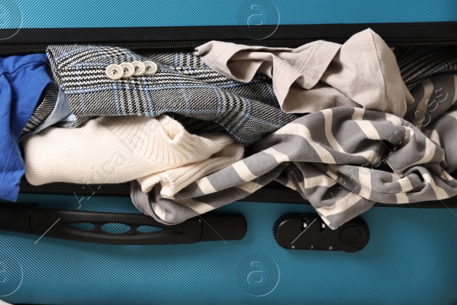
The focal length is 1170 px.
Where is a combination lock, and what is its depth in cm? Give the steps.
Location: (319, 234)
Opposite edges: (275, 230), (368, 237)
Span in pixels = sqrt((368 - 275)^2 + (237 - 230)^2) = 93 px
Actual span: about 8.3 cm
Depth = focal length * actual span / span in pixels = 1170 * 8.3 / 93 = 104.4 cm
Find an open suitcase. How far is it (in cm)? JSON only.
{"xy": [142, 17], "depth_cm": 103.6}
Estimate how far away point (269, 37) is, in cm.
103.3
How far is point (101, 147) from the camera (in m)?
0.989
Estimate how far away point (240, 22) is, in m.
1.034
